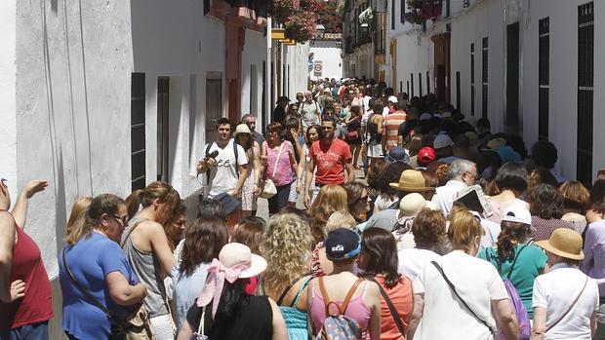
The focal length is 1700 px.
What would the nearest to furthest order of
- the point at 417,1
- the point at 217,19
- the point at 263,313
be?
the point at 263,313
the point at 217,19
the point at 417,1

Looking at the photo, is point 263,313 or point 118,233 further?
point 118,233

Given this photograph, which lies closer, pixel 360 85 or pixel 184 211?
pixel 184 211

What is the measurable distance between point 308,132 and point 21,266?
512 inches

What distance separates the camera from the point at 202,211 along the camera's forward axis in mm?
12733

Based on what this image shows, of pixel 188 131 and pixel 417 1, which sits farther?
pixel 417 1

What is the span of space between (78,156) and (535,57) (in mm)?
10511

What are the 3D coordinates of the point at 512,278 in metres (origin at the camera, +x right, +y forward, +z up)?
(1.36, 10.97, -0.70)

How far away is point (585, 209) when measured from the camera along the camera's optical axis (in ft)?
42.5

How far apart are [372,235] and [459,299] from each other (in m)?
0.64

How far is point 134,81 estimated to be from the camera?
56.8 feet

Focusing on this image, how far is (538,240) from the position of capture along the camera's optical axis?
40.9ft

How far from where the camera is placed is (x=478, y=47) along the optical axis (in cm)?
3196

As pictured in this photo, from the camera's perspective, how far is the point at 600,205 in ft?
40.8

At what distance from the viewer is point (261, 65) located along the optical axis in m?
38.5

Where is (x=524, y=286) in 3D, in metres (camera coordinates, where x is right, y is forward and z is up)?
(1.44, 10.98, -0.76)

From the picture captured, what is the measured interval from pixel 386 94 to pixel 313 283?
35.7 meters

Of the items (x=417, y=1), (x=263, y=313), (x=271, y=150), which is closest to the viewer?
(x=263, y=313)

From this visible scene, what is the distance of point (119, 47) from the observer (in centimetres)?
1581

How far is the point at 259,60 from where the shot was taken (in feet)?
123

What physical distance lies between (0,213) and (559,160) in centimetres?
1181

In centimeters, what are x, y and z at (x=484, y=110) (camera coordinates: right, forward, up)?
(330, 3076, 108)

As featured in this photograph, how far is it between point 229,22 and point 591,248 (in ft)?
54.5
